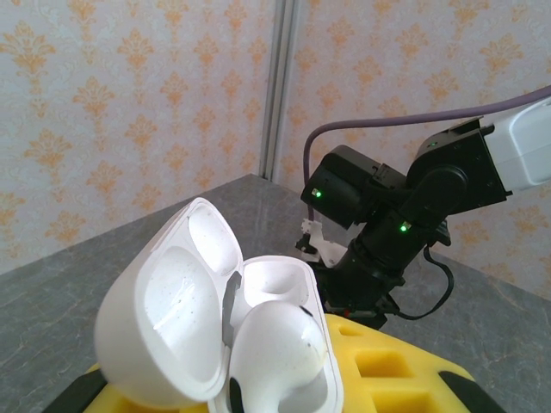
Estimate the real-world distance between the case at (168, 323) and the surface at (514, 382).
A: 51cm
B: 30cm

A

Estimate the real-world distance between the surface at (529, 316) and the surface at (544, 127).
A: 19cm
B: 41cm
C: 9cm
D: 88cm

B

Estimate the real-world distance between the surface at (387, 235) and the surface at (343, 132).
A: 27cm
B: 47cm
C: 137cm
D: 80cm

B

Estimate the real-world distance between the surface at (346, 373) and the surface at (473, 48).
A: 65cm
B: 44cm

A

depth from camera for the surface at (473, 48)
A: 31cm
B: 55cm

B

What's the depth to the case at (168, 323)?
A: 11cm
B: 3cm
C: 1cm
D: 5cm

D

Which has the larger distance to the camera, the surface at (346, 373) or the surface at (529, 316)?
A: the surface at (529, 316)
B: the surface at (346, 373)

A

